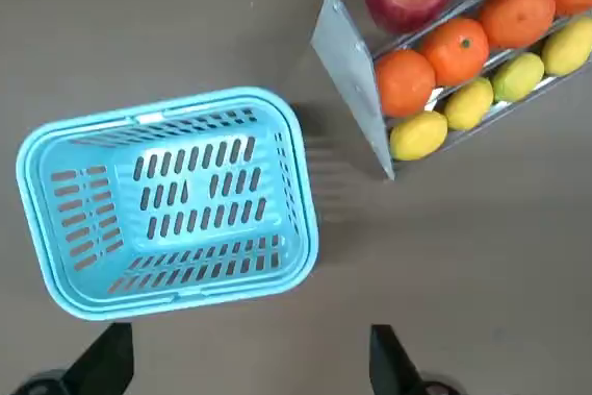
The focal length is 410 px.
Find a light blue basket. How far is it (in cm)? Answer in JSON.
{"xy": [173, 204], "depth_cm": 63.1}
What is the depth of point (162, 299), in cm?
46.7
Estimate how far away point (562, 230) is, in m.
0.627
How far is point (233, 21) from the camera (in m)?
0.591
